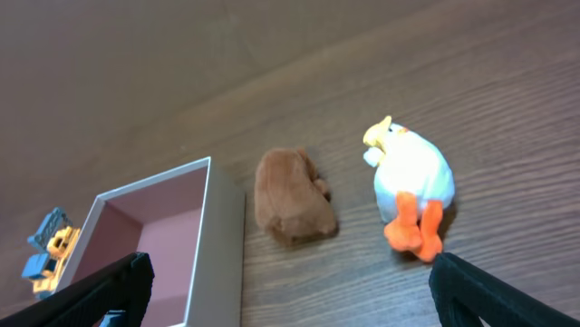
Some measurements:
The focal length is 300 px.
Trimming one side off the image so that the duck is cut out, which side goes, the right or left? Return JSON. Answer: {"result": "right"}
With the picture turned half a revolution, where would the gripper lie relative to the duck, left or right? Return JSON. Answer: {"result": "right"}
